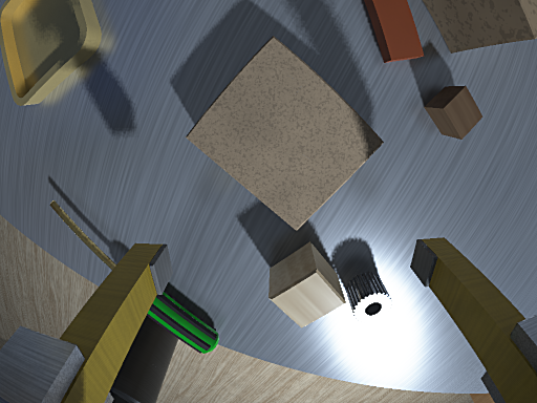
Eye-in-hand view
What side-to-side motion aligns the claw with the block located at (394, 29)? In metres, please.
0.052 metres to the right.

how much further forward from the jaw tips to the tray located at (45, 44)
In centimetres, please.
4.7 centimetres.

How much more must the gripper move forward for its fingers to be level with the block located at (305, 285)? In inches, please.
0.6 inches.

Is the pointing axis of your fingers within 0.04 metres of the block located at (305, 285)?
Yes.

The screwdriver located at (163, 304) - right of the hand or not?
No.

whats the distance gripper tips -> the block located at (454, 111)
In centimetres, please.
10.8 centimetres.

